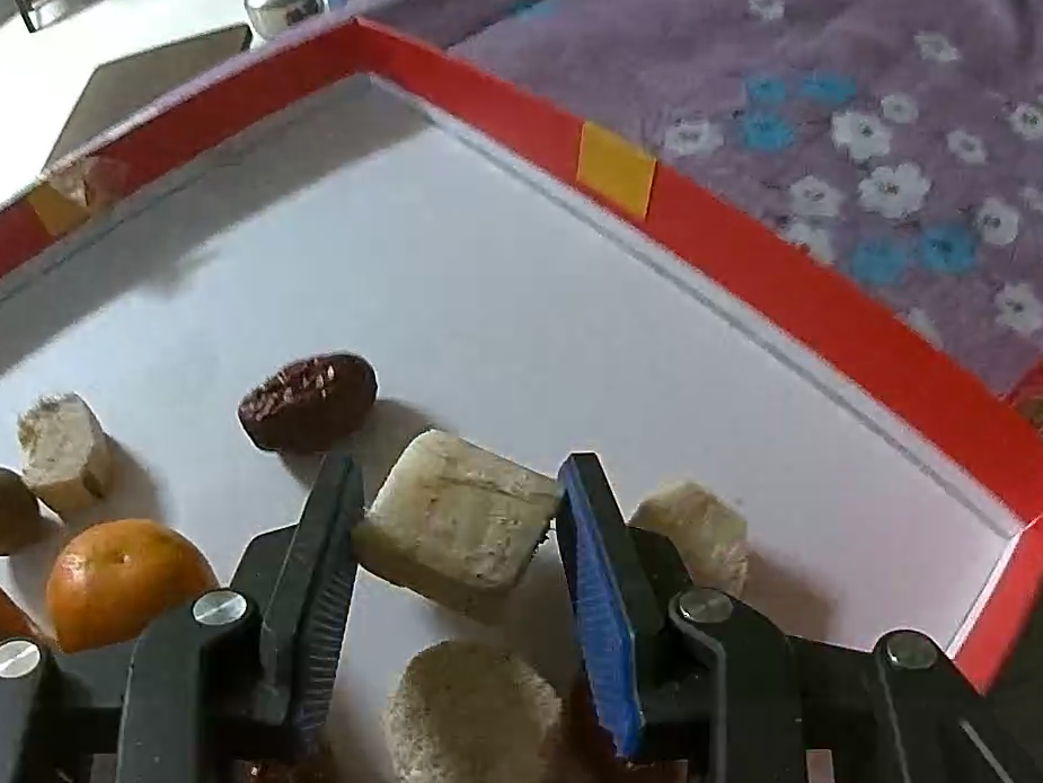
the pale chunk at pixel column 456, row 524 aperture needed - 1 inch.
